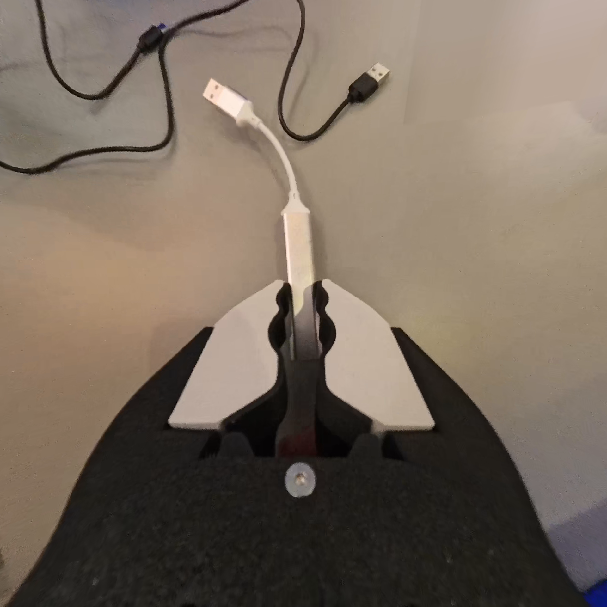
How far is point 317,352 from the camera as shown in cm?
13.7

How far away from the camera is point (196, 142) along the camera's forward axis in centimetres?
18.0

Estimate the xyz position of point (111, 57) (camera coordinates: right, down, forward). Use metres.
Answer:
(-0.148, -0.189, 0.195)

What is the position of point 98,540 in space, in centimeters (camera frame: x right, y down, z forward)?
(-3.4, 3.9, 4.2)

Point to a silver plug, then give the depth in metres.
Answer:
(220, 95), 0.163 metres

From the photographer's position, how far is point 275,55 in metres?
0.19

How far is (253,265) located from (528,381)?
0.17 m

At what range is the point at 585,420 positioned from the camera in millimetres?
139

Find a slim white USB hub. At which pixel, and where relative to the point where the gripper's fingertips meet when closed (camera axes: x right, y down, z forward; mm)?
(298, 244), offset (-2, -24, 1)

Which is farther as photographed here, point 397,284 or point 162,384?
point 397,284

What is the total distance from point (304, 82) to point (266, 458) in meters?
0.23

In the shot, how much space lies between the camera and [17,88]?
0.19 metres

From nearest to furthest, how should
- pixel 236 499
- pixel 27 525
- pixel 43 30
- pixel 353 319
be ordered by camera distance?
pixel 236 499, pixel 353 319, pixel 27 525, pixel 43 30

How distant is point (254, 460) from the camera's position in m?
0.05

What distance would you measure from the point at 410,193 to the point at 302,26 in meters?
0.14

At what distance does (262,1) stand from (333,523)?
1.036ft

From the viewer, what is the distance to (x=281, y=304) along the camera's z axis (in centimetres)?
11.3

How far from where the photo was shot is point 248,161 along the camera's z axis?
176 millimetres

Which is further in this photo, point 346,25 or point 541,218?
point 346,25
